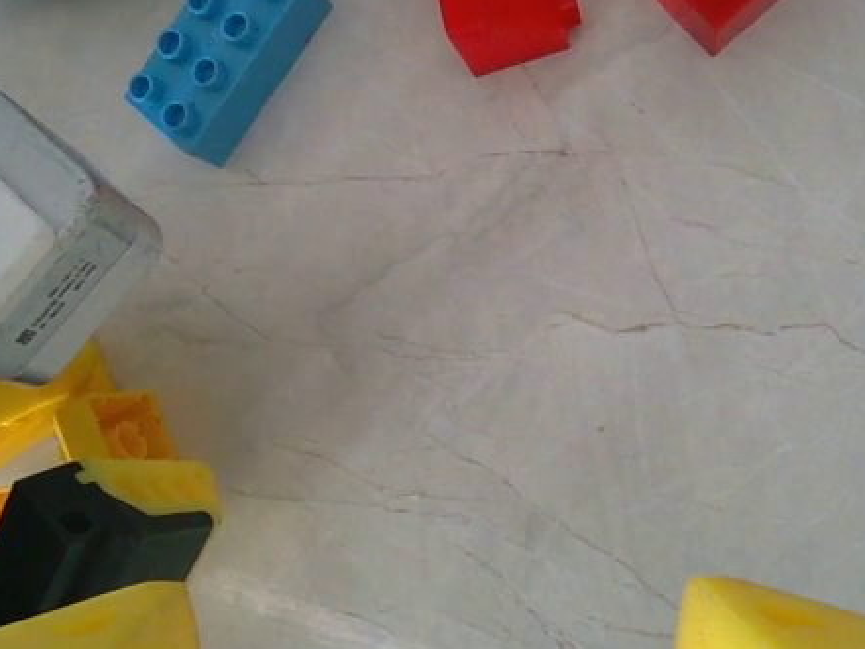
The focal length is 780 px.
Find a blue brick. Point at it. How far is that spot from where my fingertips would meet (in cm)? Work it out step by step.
Where the fingertips would meet: pixel (433, 620), depth ≈ 9.3 cm
Blue brick: pixel (229, 46), depth ≈ 23.1 cm
Ahead = object depth - fingertip depth = 23.1 - 9.3 = 13.8 cm
Right of the fingertips ≈ -5.9 cm
Down from the fingertips ≈ -12.0 cm
Distance = sqrt(ahead^2 + right^2 + down^2) = sqrt(13.8^2 + (-5.9)^2 + (-12.0)^2) = 19.2 cm
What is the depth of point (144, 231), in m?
0.163
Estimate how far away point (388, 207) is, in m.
0.235
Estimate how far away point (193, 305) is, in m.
0.254
